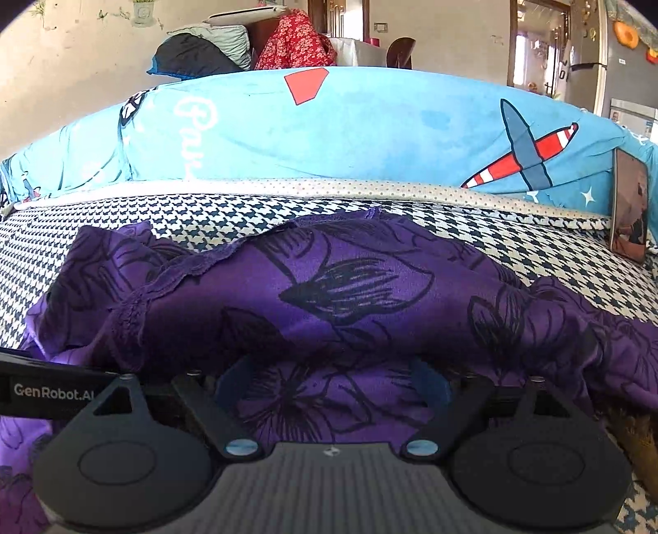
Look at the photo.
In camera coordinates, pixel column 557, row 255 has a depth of 26.0 cm.
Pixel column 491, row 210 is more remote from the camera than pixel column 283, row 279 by 20.9 cm.
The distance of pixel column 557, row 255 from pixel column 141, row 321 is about 35.7 cm.
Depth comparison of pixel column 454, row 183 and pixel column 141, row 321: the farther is pixel column 454, row 183.
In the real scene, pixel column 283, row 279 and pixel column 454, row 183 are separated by 31.7 cm, point to point.
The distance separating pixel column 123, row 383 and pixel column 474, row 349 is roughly 13.0 cm.
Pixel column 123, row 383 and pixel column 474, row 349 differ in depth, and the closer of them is pixel column 123, row 383.
